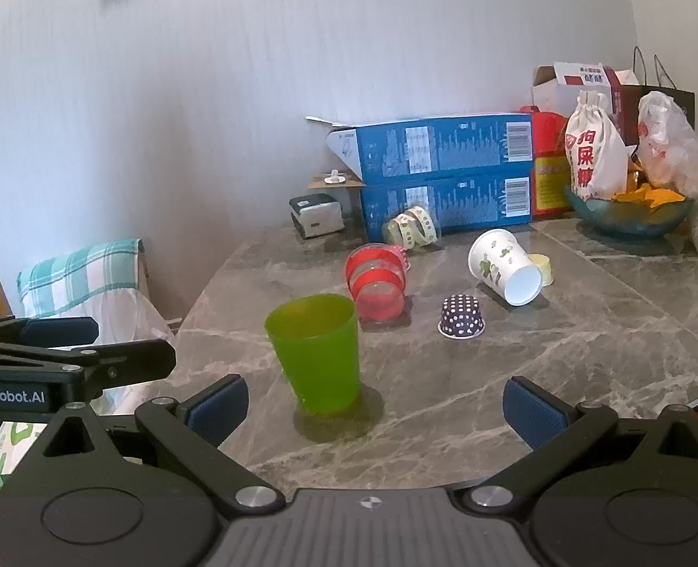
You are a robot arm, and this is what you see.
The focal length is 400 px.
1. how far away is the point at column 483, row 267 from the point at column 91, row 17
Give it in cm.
The distance is about 109.2 centimetres.
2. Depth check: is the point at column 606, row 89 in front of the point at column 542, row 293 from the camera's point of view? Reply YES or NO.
NO
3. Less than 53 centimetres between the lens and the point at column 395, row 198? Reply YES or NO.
NO
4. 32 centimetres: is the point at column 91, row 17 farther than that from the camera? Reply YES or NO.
YES
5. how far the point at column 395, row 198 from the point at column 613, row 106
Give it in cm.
Approximately 61.3 centimetres.
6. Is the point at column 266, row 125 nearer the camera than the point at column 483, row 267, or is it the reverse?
Pretty sure it's the point at column 483, row 267.
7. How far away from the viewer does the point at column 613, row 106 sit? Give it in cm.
It's 73.5 centimetres away.
